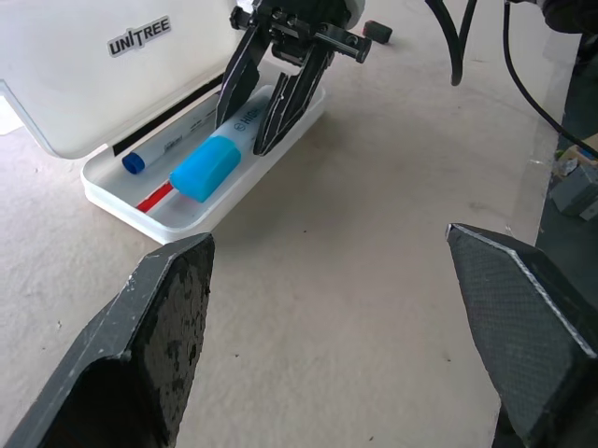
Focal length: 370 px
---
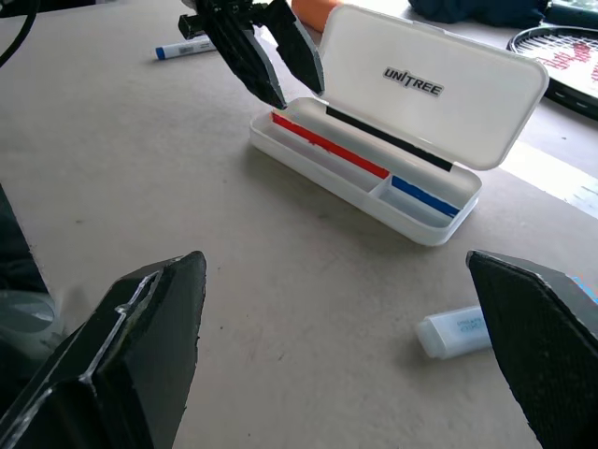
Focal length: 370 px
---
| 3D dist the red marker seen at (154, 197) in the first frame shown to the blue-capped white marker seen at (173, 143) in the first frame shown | 50 mm |
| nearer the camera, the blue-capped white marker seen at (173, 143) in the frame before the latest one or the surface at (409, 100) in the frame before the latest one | the blue-capped white marker seen at (173, 143) in the frame before the latest one |
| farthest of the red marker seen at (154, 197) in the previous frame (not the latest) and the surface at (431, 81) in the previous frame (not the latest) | the surface at (431, 81) in the previous frame (not the latest) |
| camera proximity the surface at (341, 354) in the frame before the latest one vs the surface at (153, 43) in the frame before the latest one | the surface at (341, 354) in the frame before the latest one |
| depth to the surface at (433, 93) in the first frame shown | 353 mm |
